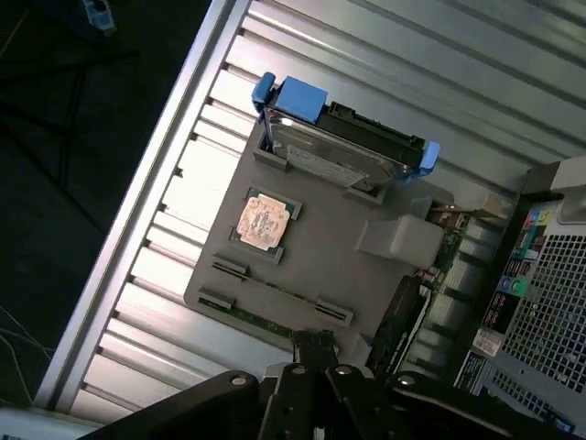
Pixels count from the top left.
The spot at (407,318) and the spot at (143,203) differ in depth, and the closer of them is the spot at (407,318).
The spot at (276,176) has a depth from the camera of 361mm.
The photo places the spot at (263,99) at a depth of 208mm.
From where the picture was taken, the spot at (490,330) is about 339mm away.
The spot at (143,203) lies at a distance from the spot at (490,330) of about 362mm.
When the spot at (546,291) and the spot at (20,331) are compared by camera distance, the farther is the spot at (20,331).
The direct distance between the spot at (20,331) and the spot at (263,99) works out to 1361mm.
